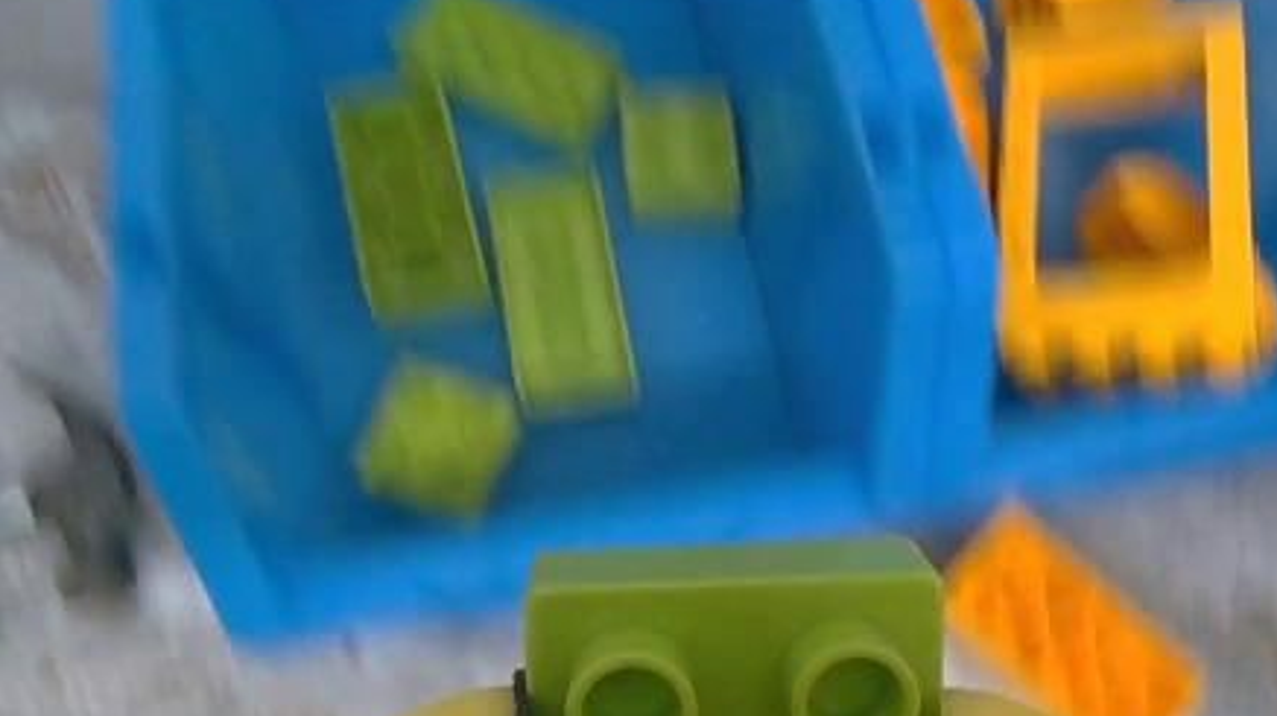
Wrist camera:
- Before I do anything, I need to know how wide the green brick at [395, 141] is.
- 32 mm
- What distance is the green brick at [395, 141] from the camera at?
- 313 mm
